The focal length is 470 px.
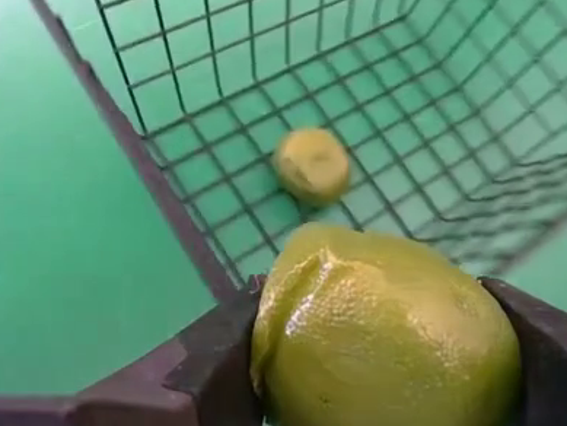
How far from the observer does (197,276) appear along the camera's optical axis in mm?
295

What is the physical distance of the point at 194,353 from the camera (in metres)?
0.070

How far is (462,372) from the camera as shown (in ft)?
0.236

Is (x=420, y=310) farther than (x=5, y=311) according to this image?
No

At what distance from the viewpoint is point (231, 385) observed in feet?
0.236

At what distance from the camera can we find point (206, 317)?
0.276 feet

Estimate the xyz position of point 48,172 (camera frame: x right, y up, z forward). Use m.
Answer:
(-0.142, 0.024, 0.304)

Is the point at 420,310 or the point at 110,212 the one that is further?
the point at 110,212

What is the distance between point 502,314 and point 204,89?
0.955ft

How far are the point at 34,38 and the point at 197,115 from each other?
0.117 metres

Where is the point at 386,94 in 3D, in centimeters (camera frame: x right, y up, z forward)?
(8.0, 9.1, 35.6)

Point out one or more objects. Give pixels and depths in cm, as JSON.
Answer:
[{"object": "pale yellow-green round fruit", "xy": [384, 349], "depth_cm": 7.4}]

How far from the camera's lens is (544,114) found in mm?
369

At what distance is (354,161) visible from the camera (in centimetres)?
33.4

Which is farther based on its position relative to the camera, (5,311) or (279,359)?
(5,311)

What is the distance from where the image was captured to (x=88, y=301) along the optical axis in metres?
0.283

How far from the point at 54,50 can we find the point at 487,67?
1.060ft

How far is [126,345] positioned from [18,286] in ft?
0.225
